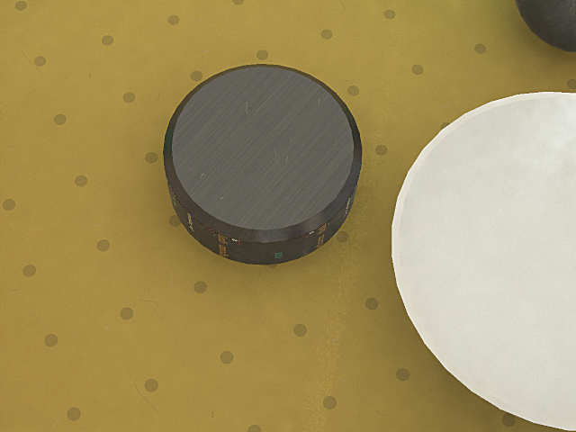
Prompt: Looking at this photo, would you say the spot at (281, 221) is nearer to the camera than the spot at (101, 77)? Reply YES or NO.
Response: YES

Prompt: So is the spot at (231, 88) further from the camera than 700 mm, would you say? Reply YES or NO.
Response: NO

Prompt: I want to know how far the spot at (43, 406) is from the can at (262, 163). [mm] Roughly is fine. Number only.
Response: 135

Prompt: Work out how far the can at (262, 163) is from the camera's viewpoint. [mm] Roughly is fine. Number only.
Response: 425

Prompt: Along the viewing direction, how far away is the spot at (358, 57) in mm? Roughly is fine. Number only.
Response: 487

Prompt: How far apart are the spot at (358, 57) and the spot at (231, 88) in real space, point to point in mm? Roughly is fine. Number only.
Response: 79

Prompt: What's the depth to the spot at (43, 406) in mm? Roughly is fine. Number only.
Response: 418

